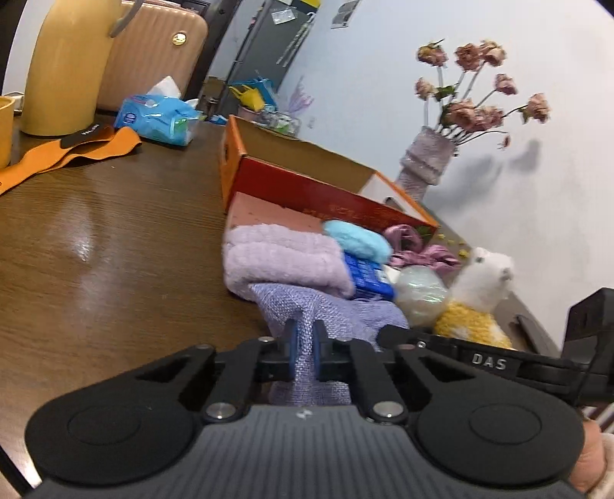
Measured point to point, the blue wipes pack at x=157, y=115 and the point at x=466, y=356 are 19.0 inches apart.
The Euclidean distance from the red cardboard box at x=326, y=192 to the point at x=525, y=121 measures 27.7 inches.
Looking through the camera, the purple knitted cloth at x=338, y=311 is about 7.4 inches away.
From the purple knitted cloth at x=338, y=311 to the point at x=198, y=163 it is 12.9 inches.
